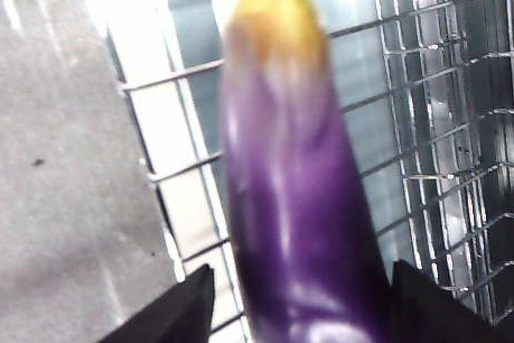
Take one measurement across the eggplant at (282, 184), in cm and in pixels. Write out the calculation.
True span ≈ 3.2 cm
Opposite edges: (228, 197), (357, 168)
Span in the image = √((357 − 228)² + (197 − 168)²) = 132 px
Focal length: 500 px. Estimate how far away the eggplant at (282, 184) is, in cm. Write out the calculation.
Distance from the camera = focal length × true span / span in the image = 500 × 3.2 / 132 = 12.1 cm
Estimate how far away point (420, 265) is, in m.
0.30
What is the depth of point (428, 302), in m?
0.10
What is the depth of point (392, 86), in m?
0.28
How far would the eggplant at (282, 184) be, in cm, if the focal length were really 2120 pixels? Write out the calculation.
Distance from the camera = focal length × true span / span in the image = 2120 × 3.2 / 132 = 51.4 cm
